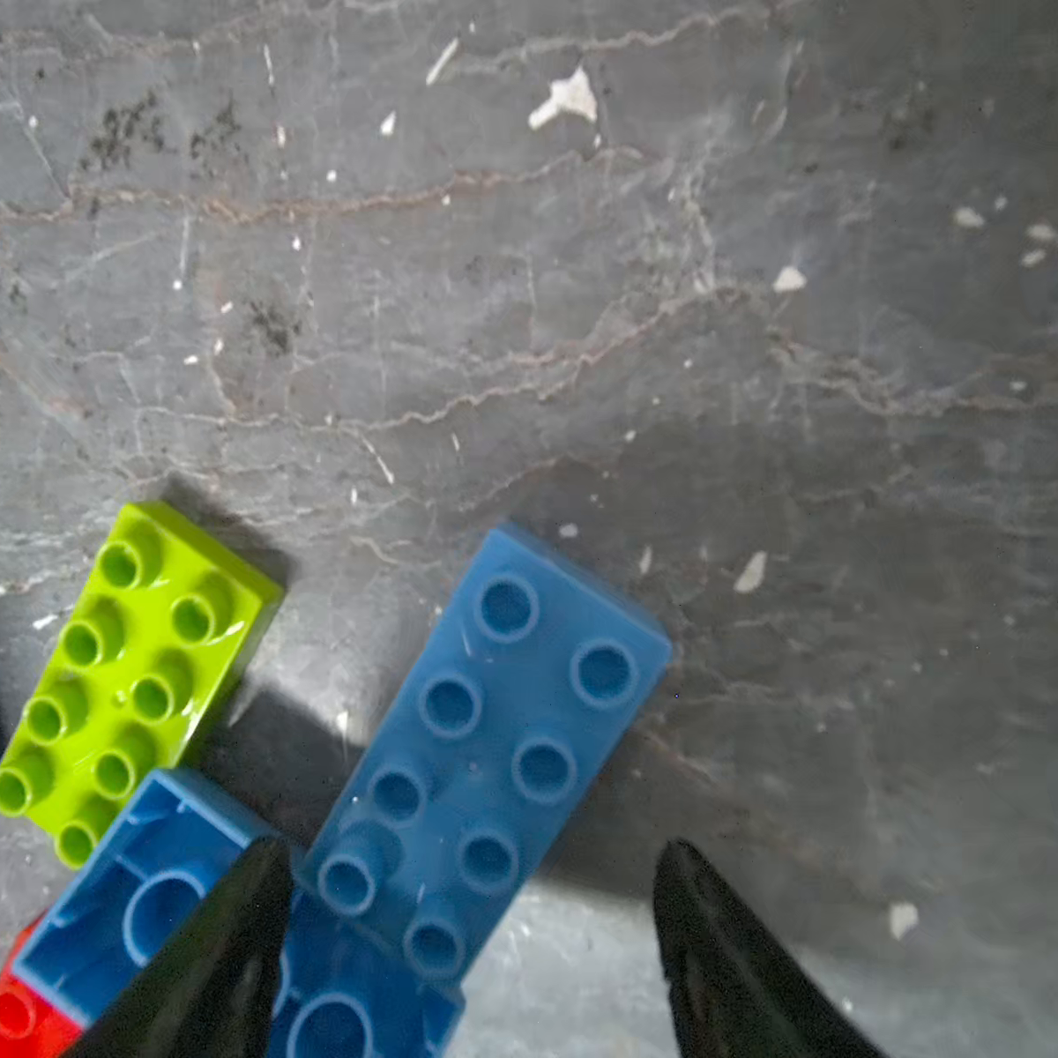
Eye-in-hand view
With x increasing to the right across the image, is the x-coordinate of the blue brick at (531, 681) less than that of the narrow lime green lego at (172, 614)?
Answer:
no
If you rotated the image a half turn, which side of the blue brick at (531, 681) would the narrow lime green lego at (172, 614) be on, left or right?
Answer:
right
